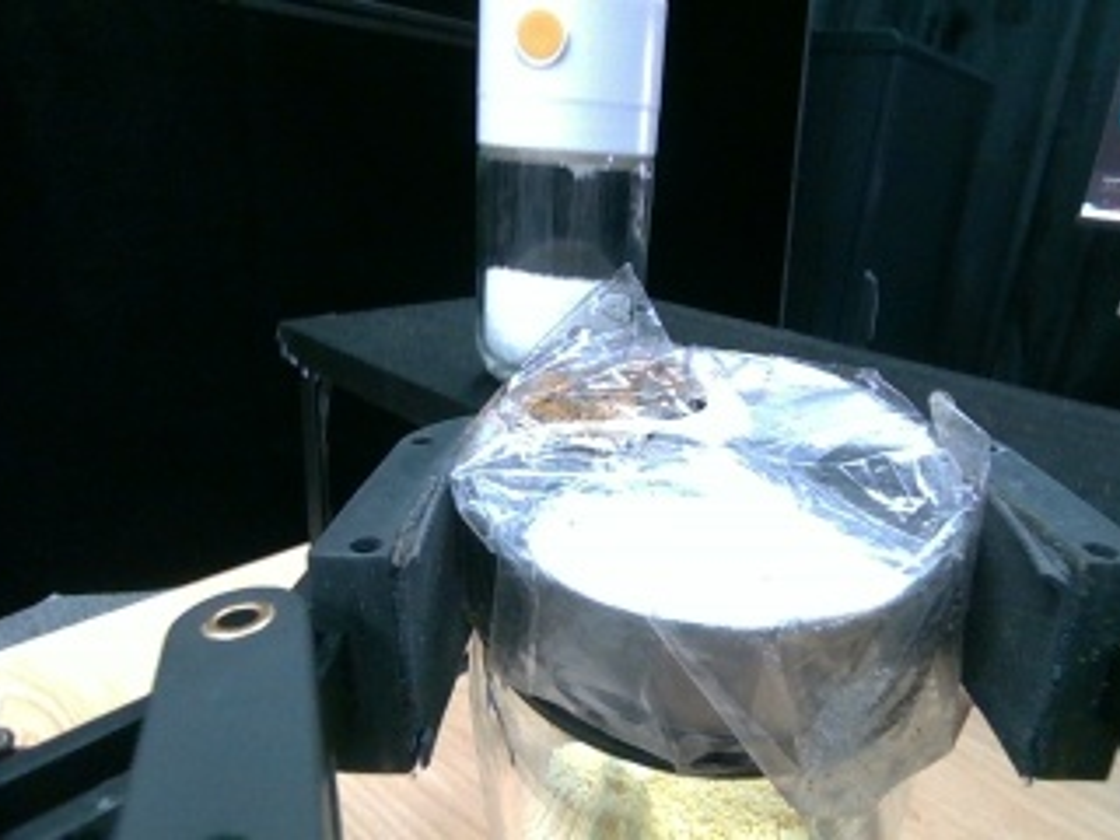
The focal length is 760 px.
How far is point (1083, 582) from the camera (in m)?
0.063
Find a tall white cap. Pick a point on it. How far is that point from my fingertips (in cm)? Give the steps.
Where the fingertips would meet: pixel (688, 464), depth ≈ 11.2 cm
Tall white cap: pixel (572, 50), depth ≈ 22.0 cm
Ahead = object depth - fingertip depth = 22.0 - 11.2 = 10.8 cm
Right of the fingertips ≈ -2.5 cm
Down from the fingertips ≈ -11.4 cm
Total distance = √(ahead² + right² + down²) = √(10.8² + (-2.5)² + (-11.4)²) = 15.9 cm
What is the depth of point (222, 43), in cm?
101.3
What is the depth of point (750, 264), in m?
1.432
